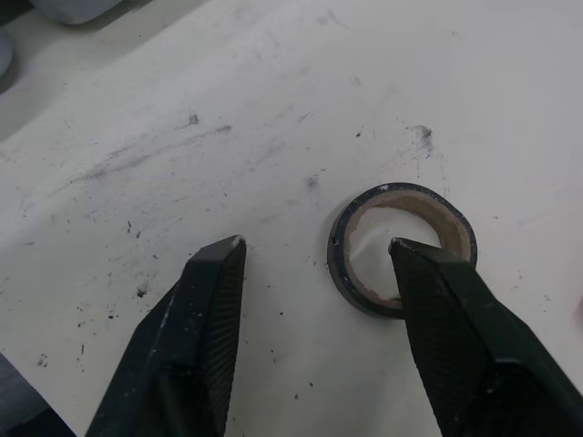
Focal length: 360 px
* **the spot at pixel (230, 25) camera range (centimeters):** 13.7
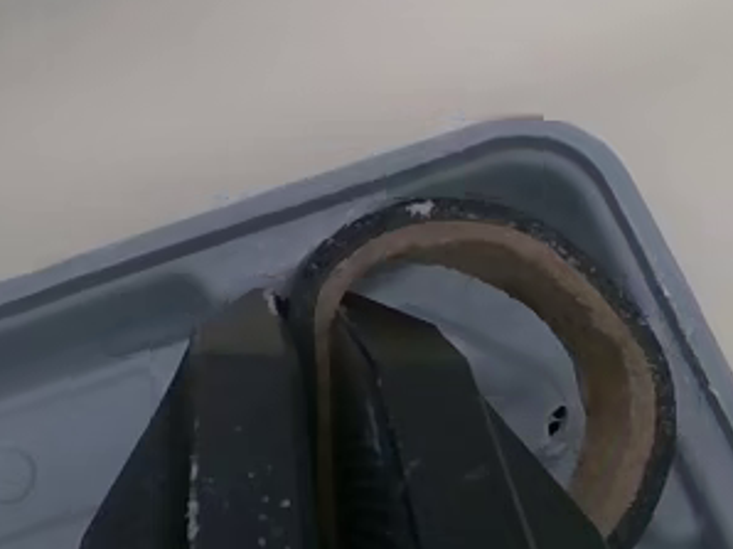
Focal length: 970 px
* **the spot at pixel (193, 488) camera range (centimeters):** 6.4
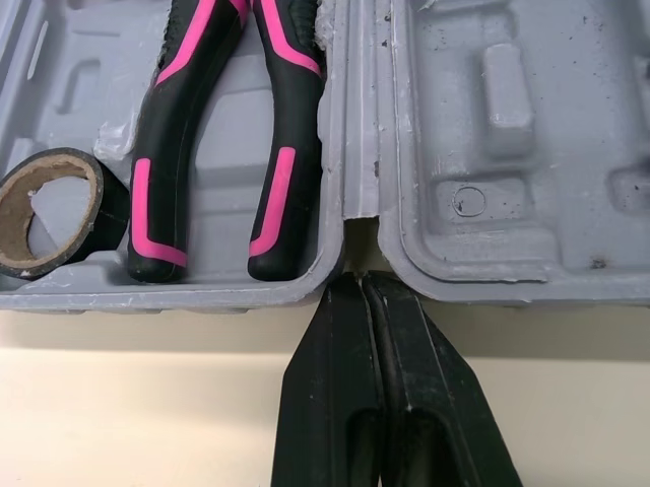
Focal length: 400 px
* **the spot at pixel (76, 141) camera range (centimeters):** 13.3
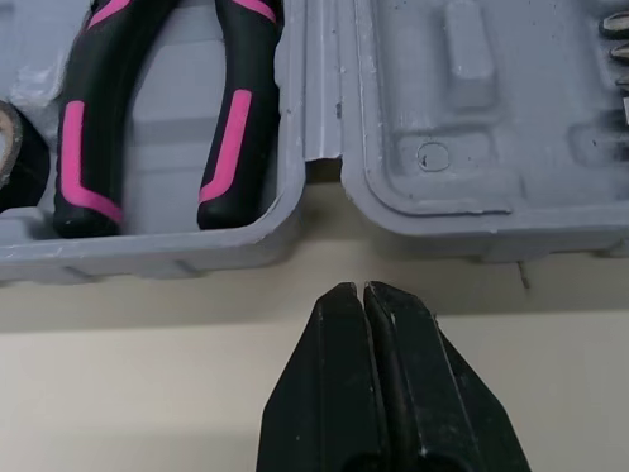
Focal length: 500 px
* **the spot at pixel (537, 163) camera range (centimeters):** 11.1
